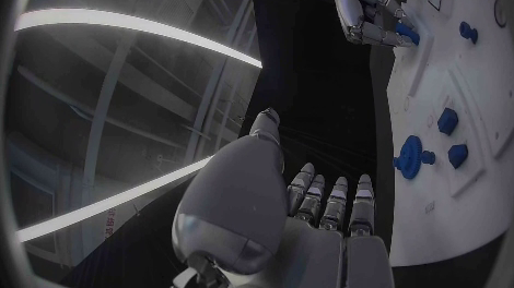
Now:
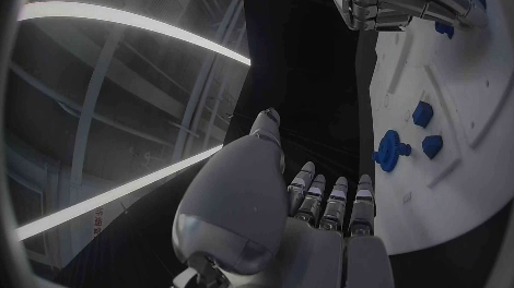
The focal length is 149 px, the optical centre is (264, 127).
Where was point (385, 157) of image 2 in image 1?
[407, 164]
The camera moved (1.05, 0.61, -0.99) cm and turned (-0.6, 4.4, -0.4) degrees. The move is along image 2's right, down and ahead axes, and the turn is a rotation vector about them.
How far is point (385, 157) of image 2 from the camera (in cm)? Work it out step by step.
Match in image 1: (407, 164)
Lens distortion: too large to triangulate
Depth ≈ 16.9 cm
